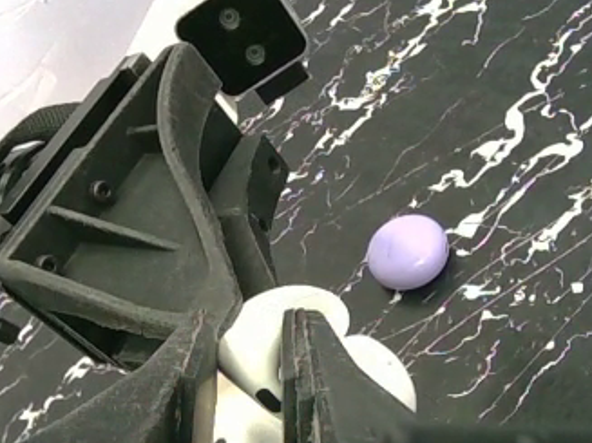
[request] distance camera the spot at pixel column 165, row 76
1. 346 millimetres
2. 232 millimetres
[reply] 2
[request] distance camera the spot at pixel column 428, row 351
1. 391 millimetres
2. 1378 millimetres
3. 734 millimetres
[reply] 1
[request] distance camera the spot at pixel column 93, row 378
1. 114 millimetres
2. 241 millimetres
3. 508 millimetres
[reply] 3
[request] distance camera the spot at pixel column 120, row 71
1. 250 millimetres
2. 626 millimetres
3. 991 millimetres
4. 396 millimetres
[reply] 1
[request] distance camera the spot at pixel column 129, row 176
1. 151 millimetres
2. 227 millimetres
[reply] 2
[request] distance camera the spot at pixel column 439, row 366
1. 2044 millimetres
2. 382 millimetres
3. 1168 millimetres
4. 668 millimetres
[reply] 2
